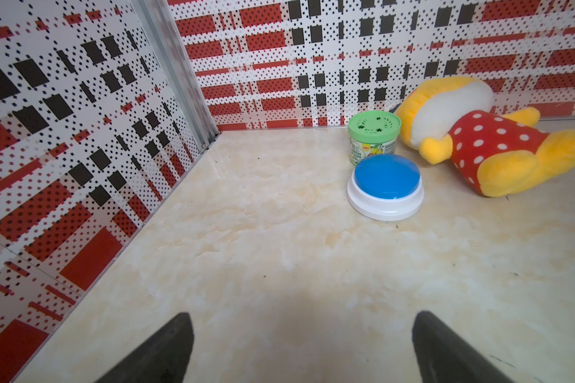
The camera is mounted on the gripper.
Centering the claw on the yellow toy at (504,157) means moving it 0.19 m right and 0.02 m up.
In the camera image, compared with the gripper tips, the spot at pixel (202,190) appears higher.
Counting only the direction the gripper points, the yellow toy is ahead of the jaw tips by 0.15 m.
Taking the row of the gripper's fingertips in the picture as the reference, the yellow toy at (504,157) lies above it.
